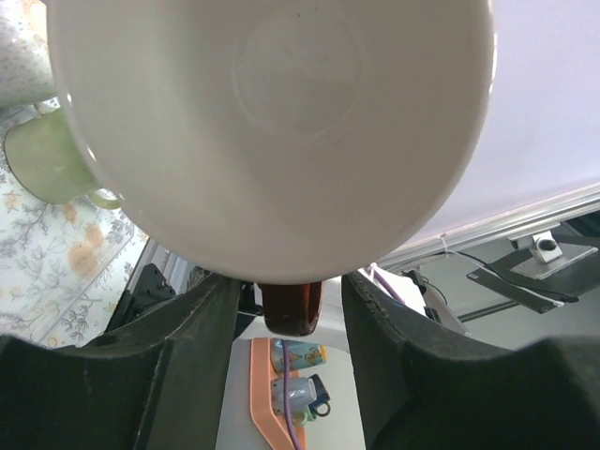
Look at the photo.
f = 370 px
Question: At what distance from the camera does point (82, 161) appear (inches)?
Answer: about 13.6 inches

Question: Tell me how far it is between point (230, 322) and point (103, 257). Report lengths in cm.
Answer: about 35.5 centimeters

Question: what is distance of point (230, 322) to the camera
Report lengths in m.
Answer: about 0.130 meters

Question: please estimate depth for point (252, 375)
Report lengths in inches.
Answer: about 28.2 inches

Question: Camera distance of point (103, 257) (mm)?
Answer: about 426 millimeters

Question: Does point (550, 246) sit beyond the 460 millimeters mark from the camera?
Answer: yes

